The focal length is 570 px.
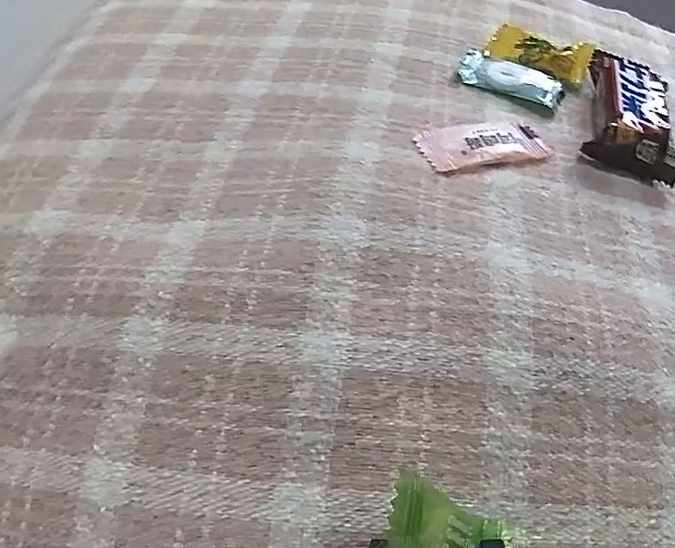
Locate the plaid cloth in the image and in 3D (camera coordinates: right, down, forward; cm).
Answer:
(227, 315), at (-2.9, 1.0, 15.0)

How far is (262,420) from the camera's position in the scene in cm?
13.1

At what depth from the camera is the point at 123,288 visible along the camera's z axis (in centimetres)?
15.6

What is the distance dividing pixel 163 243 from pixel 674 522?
162 mm

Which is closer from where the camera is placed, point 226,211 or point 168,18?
point 226,211

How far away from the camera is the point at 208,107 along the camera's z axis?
0.687 feet

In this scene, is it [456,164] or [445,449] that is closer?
[445,449]

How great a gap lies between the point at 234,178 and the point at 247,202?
0.042 feet

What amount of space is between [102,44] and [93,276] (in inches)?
5.83

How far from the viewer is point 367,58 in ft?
0.763

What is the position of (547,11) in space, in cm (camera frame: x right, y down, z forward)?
(10.6, -15.3, 27.9)

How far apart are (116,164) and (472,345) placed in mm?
136

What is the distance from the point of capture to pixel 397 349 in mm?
144

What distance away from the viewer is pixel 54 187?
0.605 ft

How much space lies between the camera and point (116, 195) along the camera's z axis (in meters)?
0.180

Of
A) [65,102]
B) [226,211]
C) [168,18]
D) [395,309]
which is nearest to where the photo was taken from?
[395,309]

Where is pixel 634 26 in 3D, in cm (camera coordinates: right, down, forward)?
(16.6, -16.1, 28.9)

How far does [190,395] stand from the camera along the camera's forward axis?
135mm
